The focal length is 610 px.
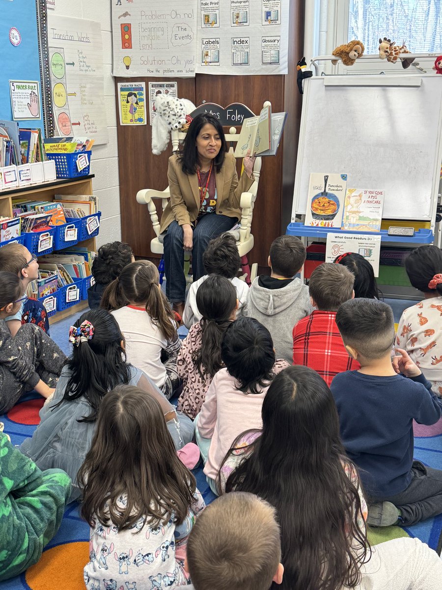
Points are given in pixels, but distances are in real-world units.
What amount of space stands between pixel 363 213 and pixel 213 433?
1994 millimetres

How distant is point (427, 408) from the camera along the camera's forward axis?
160 cm

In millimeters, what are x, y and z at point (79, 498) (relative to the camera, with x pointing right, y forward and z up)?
(-449, 1944, -647)

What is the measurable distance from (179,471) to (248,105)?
3134mm

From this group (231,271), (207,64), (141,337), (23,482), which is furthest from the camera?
(207,64)

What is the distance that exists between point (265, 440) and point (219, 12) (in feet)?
11.4

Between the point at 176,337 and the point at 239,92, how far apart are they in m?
2.19

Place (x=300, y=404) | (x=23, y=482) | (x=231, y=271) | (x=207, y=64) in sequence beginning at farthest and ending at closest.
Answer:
(x=207, y=64), (x=231, y=271), (x=23, y=482), (x=300, y=404)

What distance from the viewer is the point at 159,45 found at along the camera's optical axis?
13.7 feet

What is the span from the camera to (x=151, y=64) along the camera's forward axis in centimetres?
424

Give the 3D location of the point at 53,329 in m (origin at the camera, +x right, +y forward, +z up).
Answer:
(-0.94, 3.42, -0.19)

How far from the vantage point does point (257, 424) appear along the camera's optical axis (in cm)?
175

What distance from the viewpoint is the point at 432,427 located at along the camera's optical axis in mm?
2342

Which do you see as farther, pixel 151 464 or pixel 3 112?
pixel 3 112

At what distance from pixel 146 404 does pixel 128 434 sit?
74mm

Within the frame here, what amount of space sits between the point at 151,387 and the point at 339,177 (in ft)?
6.86

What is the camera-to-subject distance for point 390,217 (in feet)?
11.3

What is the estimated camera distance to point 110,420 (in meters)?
1.34

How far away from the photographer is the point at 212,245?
2.85 meters

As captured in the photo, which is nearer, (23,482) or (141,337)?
(23,482)

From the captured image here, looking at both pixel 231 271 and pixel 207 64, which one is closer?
pixel 231 271

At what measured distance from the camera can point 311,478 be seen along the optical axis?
1.20 meters

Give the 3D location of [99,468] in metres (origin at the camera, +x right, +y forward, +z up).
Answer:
(-0.27, 1.36, -0.39)
